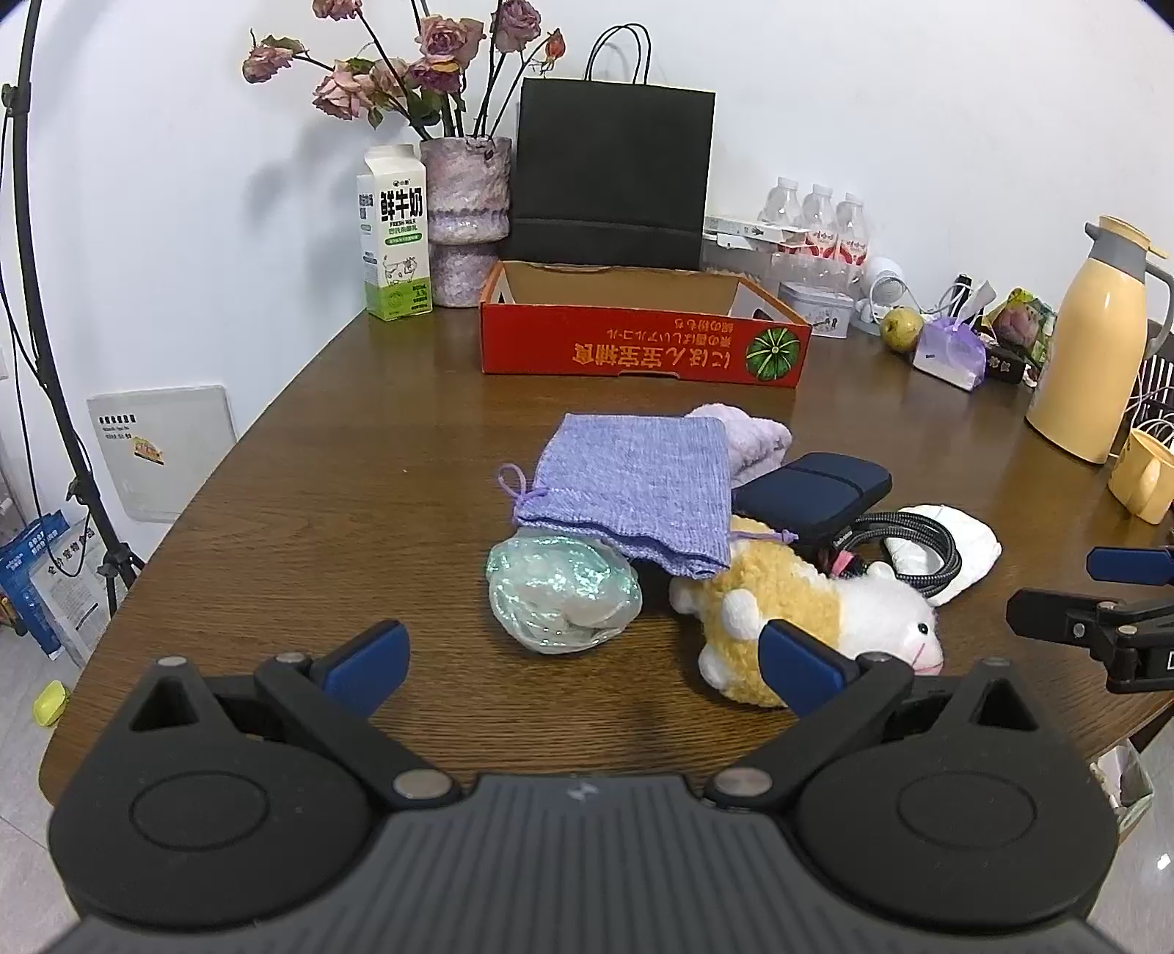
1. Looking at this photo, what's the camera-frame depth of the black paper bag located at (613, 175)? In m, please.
From the viewpoint of this photo, the black paper bag located at (613, 175) is 0.621 metres away.
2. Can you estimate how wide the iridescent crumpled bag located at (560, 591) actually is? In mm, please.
The width of the iridescent crumpled bag located at (560, 591) is 63 millimetres.
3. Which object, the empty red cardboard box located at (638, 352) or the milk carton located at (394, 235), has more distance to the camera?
As for the empty red cardboard box located at (638, 352) and the milk carton located at (394, 235), the farther away is the milk carton.
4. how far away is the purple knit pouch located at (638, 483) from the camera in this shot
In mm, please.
The camera is separated from the purple knit pouch located at (638, 483) by 256 millimetres.
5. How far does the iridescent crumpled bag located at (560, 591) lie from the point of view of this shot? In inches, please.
The depth of the iridescent crumpled bag located at (560, 591) is 8.3 inches.
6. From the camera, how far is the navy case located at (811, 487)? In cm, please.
In this image, the depth of the navy case located at (811, 487) is roughly 30.0 centimetres.
